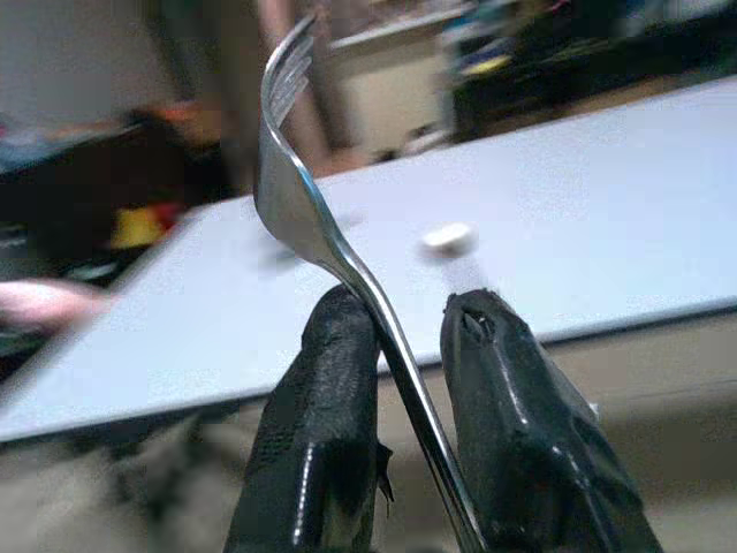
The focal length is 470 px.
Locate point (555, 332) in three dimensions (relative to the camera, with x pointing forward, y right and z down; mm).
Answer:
(356, 139, 43)

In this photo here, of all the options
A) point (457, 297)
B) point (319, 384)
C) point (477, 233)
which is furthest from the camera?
point (477, 233)

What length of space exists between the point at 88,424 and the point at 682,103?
1065 mm

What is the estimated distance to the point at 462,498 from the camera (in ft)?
0.248

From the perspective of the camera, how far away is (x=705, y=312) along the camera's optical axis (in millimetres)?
341

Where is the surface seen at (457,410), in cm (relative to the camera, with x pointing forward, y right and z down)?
(7.7, 1.4, 2.2)

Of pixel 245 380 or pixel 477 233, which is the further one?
pixel 477 233

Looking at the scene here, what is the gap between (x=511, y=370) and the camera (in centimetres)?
6.8

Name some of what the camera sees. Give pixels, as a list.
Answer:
- silver fork [301, 202]

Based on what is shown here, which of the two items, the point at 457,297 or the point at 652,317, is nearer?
the point at 457,297

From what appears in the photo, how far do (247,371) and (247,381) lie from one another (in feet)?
0.050

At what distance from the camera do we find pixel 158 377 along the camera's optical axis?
43.4 centimetres

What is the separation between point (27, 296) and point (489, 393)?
1.026 m

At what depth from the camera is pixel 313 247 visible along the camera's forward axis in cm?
11.0

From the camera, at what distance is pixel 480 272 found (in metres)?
0.457

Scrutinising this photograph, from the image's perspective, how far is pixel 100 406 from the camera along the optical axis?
1.365 feet

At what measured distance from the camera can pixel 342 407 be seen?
0.206 feet

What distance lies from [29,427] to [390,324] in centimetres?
46.4
